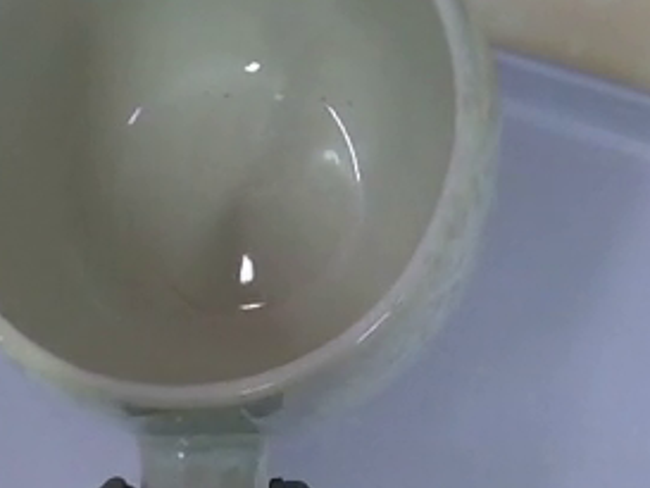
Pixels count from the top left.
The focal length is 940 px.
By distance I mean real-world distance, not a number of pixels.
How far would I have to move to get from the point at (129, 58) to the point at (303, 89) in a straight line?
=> 29mm
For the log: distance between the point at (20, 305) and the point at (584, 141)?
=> 133mm
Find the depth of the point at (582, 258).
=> 209mm
